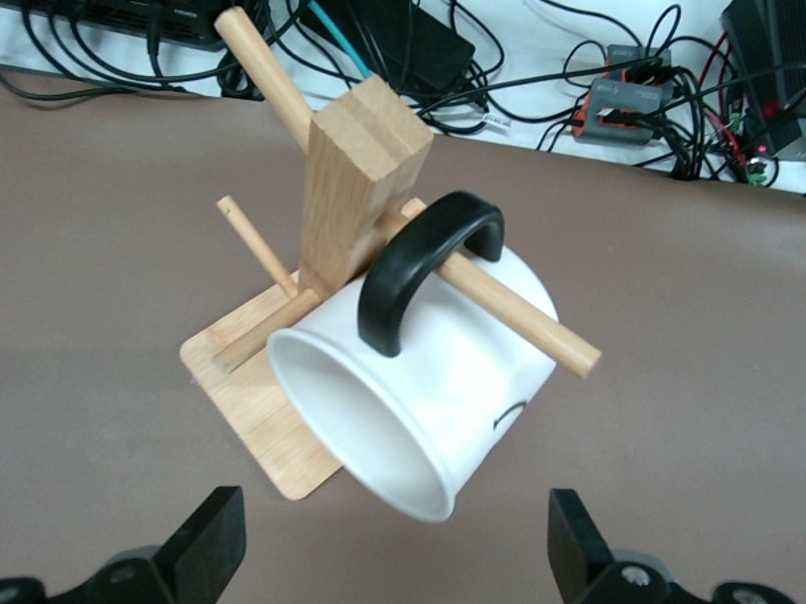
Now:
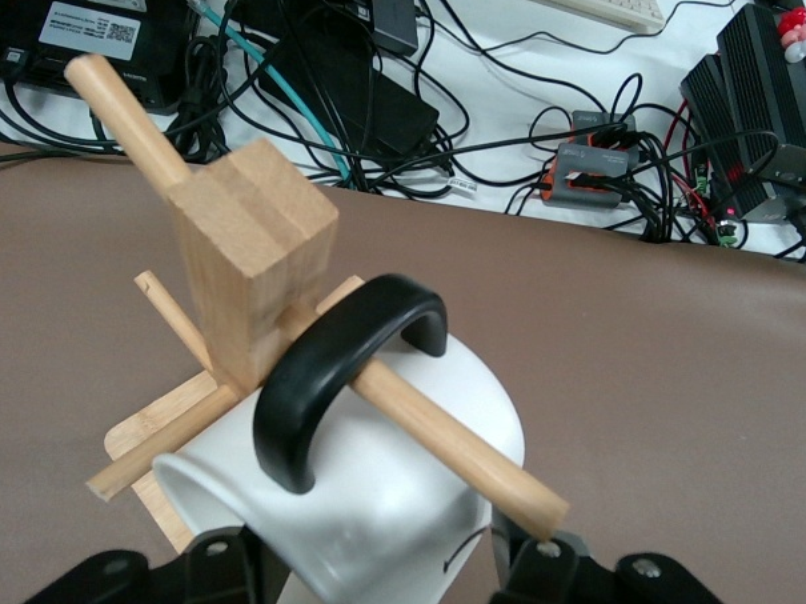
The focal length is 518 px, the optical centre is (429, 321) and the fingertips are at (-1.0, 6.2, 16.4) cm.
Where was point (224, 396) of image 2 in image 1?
[311, 297]
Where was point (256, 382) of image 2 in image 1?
[346, 278]
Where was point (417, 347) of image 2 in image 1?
[478, 253]
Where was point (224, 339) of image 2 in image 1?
[326, 241]
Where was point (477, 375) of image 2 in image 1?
[526, 276]
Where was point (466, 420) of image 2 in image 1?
[525, 297]
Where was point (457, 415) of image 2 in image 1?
[518, 293]
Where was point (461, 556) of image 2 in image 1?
[506, 421]
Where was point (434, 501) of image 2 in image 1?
[493, 366]
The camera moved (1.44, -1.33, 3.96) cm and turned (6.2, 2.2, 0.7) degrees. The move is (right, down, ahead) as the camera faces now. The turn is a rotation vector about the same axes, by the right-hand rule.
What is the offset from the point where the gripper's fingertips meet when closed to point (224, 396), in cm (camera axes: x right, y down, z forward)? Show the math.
Match in image 1: (311, 297)
Lens distortion: small
With the camera's turn undone = (311, 297) rotated by (-6.2, -2.2, -0.7) degrees = (290, 355)
Parallax in x = 290 - 224 = 66 px
Pixels from centre = 290 - 429 = -139 px
Depth = (focal length * move right - pixels from centre * move ahead) / parallax = (518 * 1.44 - (-139) * 3.96) / 66 = (745.92 - (-550.44)) / 66 = 1296.36 / 66 = 19.6 cm
Right of the camera = (x - centre x) * depth / focal length = (224 - 429) * 19.6 / 518 = -7.8 cm
Down from the camera = (y - centre y) * depth / focal length = (396 - 321) * 19.6 / 518 = 2.8 cm
From the fingertips = (right, down, depth) - fingertips = (-7.8, 2.8, 19.6) - (-1.0, 6.2, 16.4) = (-6.8, -3.4, 3.2) cm
Would the fingertips close on that exact spot? no
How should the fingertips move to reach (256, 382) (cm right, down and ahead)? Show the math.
Match in image 1: (346, 278)
Lens distortion: small
With the camera's turn undone = (346, 278) rotated by (-6.2, -2.2, -0.7) degrees = (326, 335)
Parallax in x = 326 - 256 = 70 px
Pixels from centre = 326 - 429 = -103 px
Depth = (focal length * move right - pixels from centre * move ahead) / parallax = (518 * 1.44 - (-103) * 3.96) / 70 = (745.92 - (-407.88)) / 70 = 1153.8 / 70 = 16.5 cm
Right of the camera = (x - centre x) * depth / focal length = (256 - 429) * 16.5 / 518 = -5.5 cm
Down from the camera = (y - centre y) * depth / focal length = (382 - 321) * 16.5 / 518 = 1.9 cm
From the fingertips = (right, down, depth) - fingertips = (-5.5, 1.9, 16.5) - (-1.0, 6.2, 16.4) = (-4.5, -4.3, 0.1) cm
Would the fingertips close on that exact spot? no
